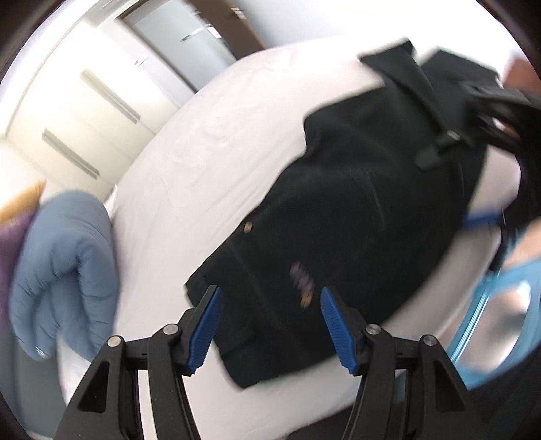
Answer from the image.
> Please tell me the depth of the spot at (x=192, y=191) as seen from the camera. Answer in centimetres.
46.1 centimetres
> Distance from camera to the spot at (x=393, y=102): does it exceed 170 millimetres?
yes
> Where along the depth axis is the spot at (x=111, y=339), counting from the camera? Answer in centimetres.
6.1 centimetres
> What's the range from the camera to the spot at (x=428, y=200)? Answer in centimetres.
15.8 centimetres
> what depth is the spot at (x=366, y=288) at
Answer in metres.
0.165 metres
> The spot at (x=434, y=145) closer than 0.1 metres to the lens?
no
